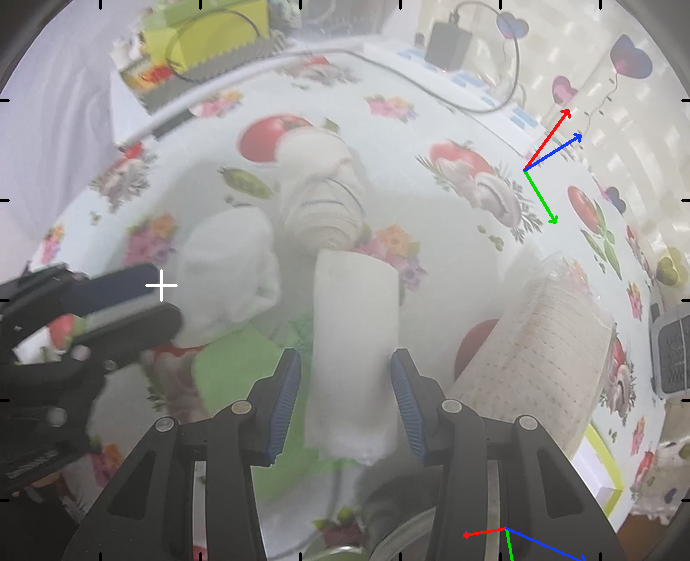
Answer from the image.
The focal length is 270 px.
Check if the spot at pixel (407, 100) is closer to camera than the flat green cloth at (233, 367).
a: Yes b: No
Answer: b
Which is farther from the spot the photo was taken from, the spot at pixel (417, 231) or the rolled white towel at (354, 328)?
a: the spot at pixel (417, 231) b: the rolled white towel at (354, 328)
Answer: a
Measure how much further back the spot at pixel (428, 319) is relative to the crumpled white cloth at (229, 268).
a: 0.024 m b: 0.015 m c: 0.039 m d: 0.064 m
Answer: c
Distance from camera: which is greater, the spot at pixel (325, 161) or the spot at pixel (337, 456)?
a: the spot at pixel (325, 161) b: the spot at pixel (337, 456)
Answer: a
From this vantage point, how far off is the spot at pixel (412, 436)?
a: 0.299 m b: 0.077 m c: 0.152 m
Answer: b
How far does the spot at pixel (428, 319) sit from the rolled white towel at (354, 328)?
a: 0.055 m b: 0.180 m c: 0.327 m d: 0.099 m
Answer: a
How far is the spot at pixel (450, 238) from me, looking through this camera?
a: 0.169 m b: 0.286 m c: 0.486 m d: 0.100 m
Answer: a
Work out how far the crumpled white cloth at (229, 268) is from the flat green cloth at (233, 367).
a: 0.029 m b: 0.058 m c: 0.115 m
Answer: b
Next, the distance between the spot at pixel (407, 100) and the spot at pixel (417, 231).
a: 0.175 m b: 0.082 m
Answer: a
